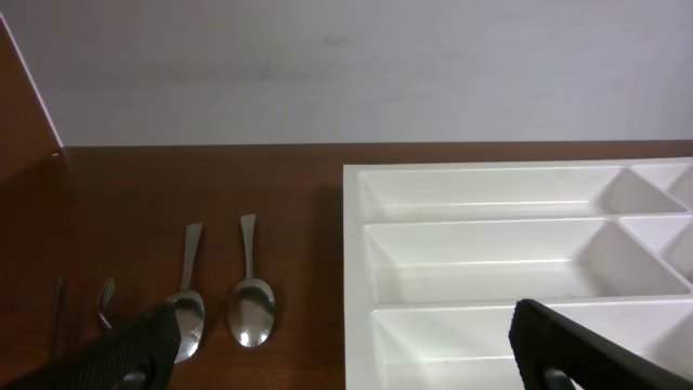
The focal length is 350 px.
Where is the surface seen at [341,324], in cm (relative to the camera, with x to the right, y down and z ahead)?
(-0.6, 10.9, 29.9)

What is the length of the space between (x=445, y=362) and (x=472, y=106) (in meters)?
0.446

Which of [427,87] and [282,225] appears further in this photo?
[427,87]

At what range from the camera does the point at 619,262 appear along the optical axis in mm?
319

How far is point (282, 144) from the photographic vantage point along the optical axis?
0.633m

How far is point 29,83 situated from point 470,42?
72.7cm

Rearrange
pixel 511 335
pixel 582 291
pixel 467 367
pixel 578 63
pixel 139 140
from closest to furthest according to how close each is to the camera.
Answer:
pixel 511 335 < pixel 467 367 < pixel 582 291 < pixel 578 63 < pixel 139 140

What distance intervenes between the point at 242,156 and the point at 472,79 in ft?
1.319

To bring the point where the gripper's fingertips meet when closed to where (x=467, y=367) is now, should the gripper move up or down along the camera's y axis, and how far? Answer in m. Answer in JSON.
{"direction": "down", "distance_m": 0.097}

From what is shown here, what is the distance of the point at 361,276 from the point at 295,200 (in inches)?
8.65

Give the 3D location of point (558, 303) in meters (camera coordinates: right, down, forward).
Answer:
(0.150, 0.077, 0.249)

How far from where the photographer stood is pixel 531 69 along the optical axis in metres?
0.558

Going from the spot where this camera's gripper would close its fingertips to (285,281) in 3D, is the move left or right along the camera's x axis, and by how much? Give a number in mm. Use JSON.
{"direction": "left", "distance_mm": 61}

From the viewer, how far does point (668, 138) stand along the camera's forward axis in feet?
1.984

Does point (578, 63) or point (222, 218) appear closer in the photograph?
point (222, 218)

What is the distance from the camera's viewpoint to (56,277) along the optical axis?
0.357 metres

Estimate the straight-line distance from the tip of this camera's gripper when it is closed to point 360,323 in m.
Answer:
0.155

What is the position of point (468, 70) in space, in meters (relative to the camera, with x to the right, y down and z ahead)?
(0.192, -0.201, 0.563)

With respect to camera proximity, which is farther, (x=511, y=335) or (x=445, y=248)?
(x=445, y=248)

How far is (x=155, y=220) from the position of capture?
0.440 metres

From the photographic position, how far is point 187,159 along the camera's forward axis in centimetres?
58.9

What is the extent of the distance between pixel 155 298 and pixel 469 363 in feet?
0.929

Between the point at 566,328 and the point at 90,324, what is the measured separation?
367mm

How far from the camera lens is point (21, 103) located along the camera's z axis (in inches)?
22.46

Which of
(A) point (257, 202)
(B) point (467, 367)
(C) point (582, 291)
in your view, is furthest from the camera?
(A) point (257, 202)

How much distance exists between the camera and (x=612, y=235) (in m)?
0.331

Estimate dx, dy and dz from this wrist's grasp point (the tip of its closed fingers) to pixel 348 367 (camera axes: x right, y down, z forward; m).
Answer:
(0.001, 0.069, 0.115)
